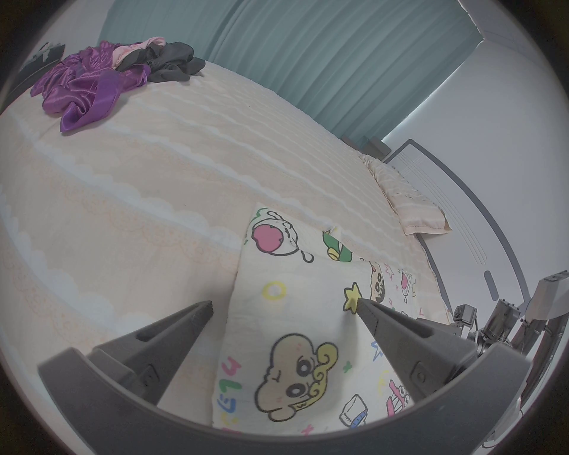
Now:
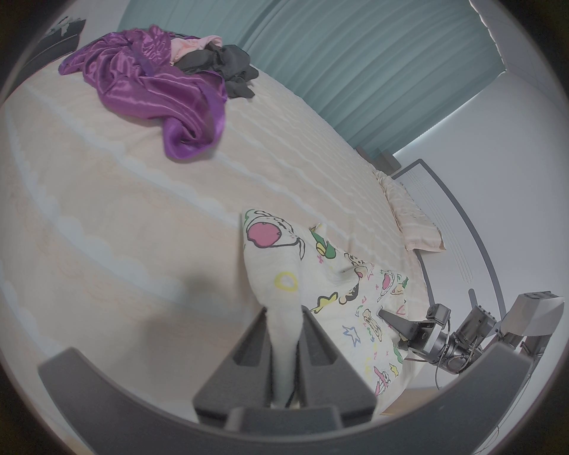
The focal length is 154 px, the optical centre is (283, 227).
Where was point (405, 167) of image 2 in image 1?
[395, 150]
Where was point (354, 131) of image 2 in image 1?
[336, 119]
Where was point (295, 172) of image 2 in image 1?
[203, 129]
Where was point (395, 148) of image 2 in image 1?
[383, 133]
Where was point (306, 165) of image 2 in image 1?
[231, 126]
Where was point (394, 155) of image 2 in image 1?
[383, 140]
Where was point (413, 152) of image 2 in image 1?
[402, 134]
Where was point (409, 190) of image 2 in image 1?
[402, 172]
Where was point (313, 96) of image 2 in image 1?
[288, 89]
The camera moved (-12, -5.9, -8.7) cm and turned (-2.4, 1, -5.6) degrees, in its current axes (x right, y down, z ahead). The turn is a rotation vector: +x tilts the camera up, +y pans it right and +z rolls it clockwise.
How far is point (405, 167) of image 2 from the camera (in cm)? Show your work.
In image 1: (395, 150)
Lens distortion: too large to triangulate
Depth ≈ 119.0 cm
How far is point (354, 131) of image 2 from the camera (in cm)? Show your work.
In image 1: (336, 119)
Lens distortion: too large to triangulate
Depth ≈ 127.3 cm
